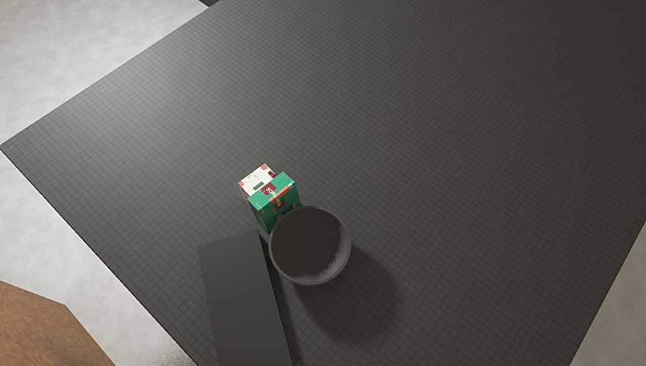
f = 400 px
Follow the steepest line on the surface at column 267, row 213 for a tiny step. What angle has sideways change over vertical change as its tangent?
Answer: about 10 deg
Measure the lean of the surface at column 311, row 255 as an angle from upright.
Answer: about 90 deg
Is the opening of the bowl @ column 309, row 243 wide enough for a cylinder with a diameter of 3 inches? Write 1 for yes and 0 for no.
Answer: 1
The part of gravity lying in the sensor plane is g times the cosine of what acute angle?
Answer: about 62 deg
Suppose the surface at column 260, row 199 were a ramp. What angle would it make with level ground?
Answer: about 10 deg
